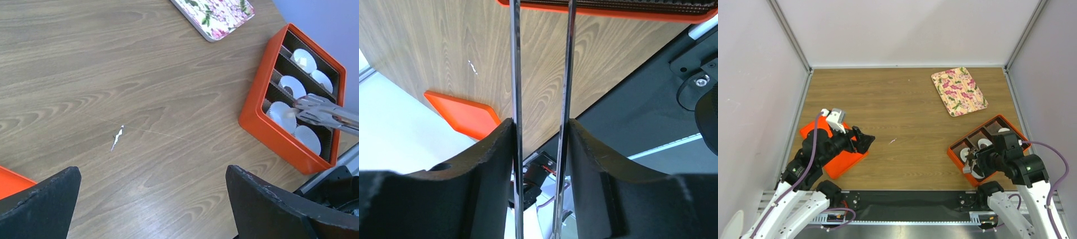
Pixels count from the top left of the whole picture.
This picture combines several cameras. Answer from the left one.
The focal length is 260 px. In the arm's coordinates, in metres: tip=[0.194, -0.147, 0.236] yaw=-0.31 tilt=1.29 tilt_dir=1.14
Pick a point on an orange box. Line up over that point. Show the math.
Orange box: at (277, 136)
Spot straight below the gripper: (92, 214)
Gap right in the image ≈ 0.329 m
Gap up in the image ≈ 0.150 m
Image right, in the arm's axes = (cos(yaw), sin(yaw)) = (cos(-0.31), sin(-0.31)) = (0.952, -0.305)
Image up, in the arm's axes = (-sin(yaw), cos(yaw)) = (0.305, 0.952)
Move = gap right × image right + gap up × image up = 0.329 × (0.952, -0.305) + 0.150 × (0.305, 0.952) = (0.359, 0.042) m
New position = tip + move = (0.194, -0.147) + (0.359, 0.042) = (0.553, -0.105) m
Length of the move = √(0.359² + 0.042²) = 0.361 m
Lined up to begin with (within 0.02 m)? 0.361 ≥ 0.02, so no
